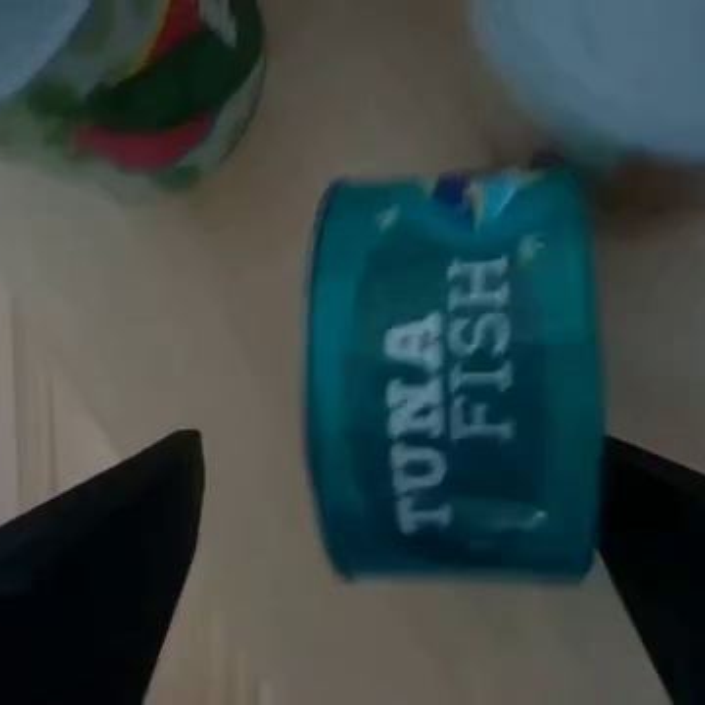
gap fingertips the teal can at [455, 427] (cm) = 4
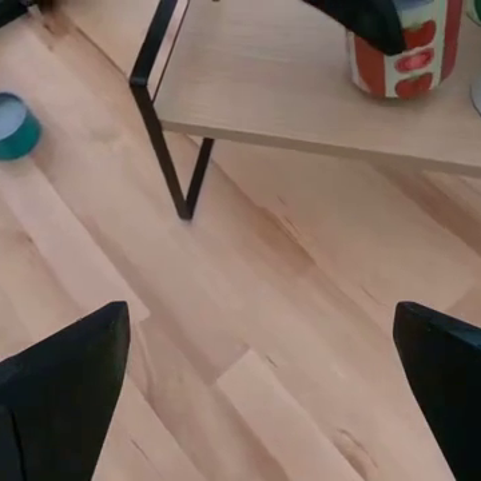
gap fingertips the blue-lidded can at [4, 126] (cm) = 43
